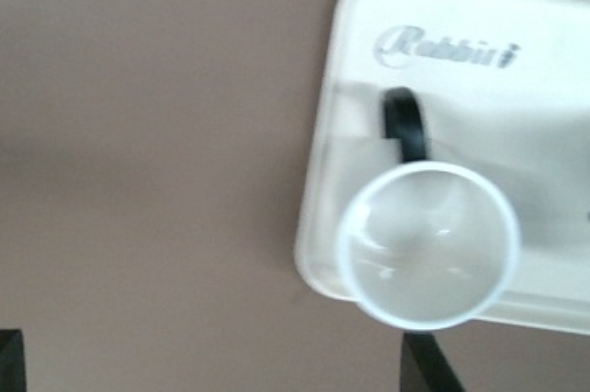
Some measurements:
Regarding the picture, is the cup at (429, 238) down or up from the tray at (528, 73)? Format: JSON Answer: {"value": "down"}
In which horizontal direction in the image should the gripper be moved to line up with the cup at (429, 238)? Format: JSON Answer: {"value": "right"}
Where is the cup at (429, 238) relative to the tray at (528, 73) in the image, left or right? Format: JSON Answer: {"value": "left"}
